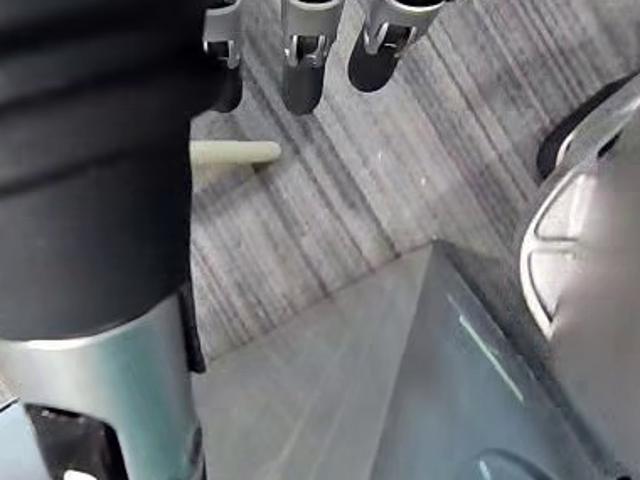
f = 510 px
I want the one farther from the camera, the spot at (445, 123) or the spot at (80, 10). The spot at (445, 123)
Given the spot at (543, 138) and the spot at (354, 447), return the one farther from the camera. The spot at (543, 138)
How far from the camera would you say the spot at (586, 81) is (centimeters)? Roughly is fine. 54 cm
